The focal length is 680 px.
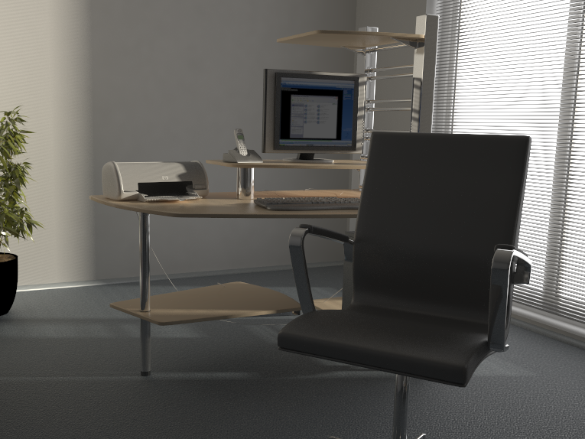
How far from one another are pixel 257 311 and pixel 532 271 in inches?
73.7

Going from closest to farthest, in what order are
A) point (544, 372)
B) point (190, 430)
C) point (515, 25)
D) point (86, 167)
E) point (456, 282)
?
point (456, 282)
point (190, 430)
point (544, 372)
point (515, 25)
point (86, 167)

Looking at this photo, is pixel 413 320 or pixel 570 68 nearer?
pixel 413 320

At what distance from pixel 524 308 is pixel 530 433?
1.61 m

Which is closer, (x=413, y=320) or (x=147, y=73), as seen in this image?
(x=413, y=320)

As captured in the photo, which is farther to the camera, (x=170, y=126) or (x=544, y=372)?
(x=170, y=126)

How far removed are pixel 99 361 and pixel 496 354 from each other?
73.4 inches

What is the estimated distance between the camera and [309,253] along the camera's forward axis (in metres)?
5.16

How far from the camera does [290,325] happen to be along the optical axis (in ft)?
5.82

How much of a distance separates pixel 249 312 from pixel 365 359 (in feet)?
4.11

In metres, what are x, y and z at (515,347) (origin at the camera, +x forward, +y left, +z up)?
(3.39, -1.11, -0.64)

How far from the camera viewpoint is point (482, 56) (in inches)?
167

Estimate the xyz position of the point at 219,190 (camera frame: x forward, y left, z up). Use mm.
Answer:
(4745, 510, 206)

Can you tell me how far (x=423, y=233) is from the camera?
2.06 metres

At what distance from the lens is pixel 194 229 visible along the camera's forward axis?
469 centimetres

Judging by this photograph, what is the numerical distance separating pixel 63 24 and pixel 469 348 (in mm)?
3423

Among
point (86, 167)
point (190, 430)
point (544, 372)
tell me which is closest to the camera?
point (190, 430)

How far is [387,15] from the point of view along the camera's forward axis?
4751mm

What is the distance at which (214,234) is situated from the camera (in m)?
4.77

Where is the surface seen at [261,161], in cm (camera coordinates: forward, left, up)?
(309, 14, 26)

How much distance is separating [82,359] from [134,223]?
1600 mm

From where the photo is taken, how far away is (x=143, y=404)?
253cm

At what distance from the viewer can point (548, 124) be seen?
12.5 feet
